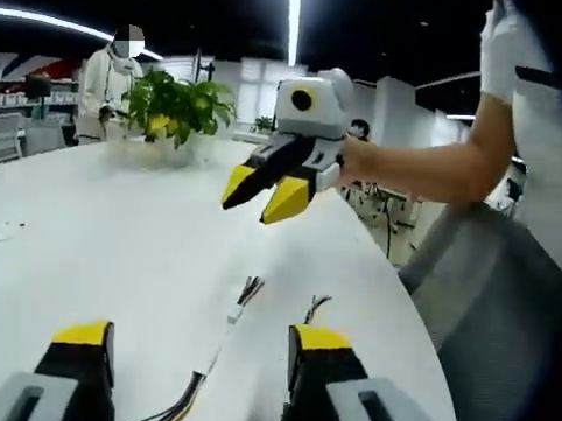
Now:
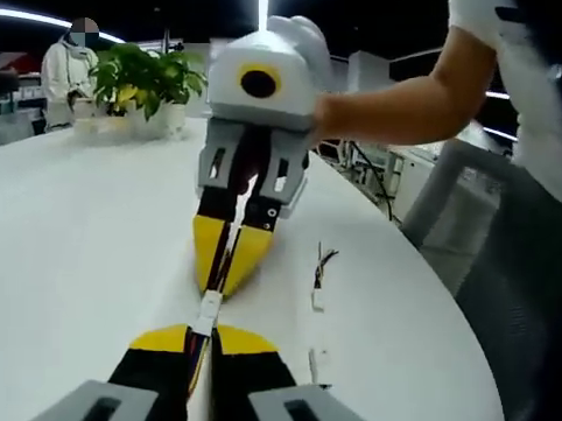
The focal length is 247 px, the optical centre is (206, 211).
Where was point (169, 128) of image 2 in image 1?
[197, 158]
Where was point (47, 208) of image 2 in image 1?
[84, 232]
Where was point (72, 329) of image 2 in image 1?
hidden
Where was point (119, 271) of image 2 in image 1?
[148, 298]
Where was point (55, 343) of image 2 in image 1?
hidden
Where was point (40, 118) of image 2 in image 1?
[70, 124]
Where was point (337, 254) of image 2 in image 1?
[330, 299]
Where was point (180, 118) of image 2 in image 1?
[208, 148]
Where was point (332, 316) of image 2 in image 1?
hidden
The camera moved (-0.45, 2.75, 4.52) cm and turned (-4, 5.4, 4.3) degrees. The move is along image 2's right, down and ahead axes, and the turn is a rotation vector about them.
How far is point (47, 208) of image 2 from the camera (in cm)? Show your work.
In image 1: (84, 232)
Lens distortion: too large to triangulate
Depth by eye ≈ 26.4 cm
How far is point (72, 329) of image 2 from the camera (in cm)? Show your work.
In image 1: hidden, so can't triangulate
Depth by eye ≈ 12.1 cm
